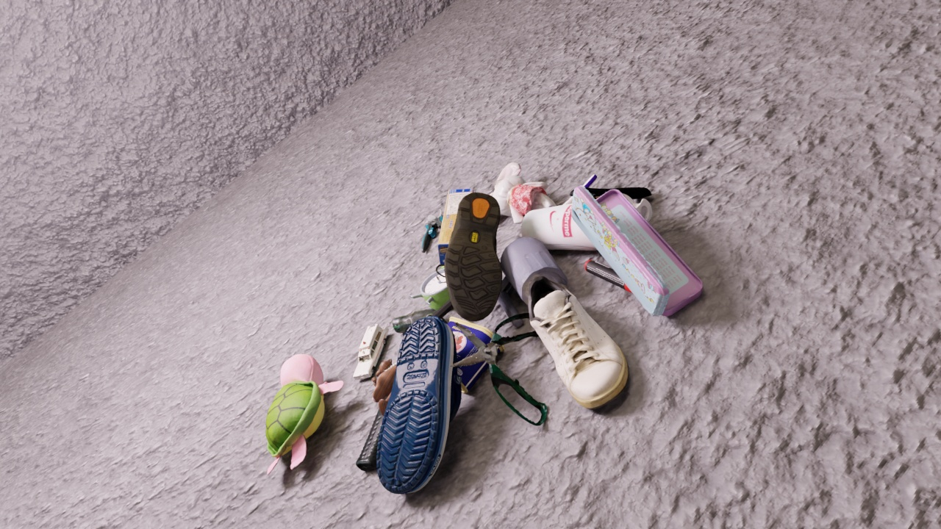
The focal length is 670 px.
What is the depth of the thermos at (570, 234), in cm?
111.9
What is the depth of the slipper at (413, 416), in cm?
96.4
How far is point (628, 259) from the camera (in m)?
0.896
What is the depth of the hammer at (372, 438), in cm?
111.1
